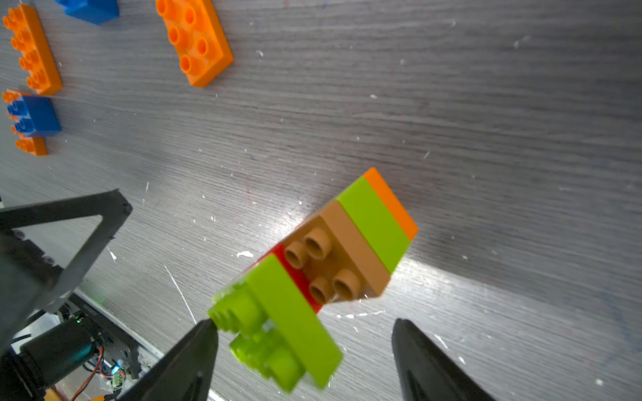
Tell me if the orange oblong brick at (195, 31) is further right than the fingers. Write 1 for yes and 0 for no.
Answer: 0
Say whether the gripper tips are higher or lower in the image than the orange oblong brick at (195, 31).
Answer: lower
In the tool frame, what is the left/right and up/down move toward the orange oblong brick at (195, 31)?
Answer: left: 6.9cm / up: 11.2cm
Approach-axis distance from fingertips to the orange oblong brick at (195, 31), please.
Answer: 9.3cm
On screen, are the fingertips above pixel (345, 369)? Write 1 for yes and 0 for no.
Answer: 1
